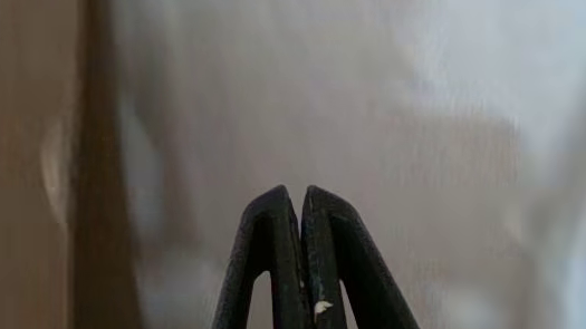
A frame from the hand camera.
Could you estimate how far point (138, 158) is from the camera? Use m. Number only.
0.230
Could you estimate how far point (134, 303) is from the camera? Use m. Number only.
0.236
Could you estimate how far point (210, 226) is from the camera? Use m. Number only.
0.227
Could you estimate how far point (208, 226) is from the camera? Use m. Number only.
0.227
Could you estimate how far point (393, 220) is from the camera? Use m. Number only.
0.212
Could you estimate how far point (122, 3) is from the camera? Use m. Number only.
0.226
